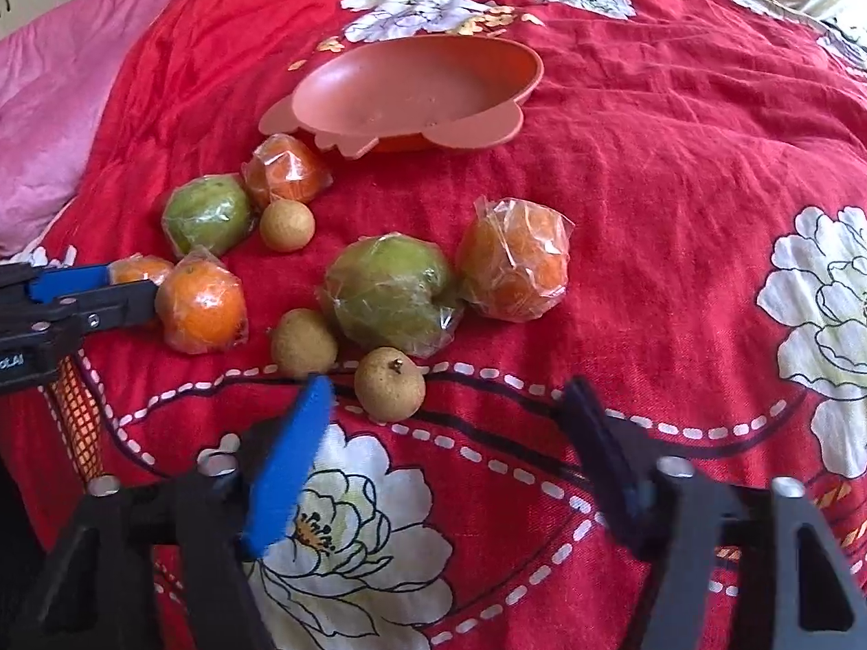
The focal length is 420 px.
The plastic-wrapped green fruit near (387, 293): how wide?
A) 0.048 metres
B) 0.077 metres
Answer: A
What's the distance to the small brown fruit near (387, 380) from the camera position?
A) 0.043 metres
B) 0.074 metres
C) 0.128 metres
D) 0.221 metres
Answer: C
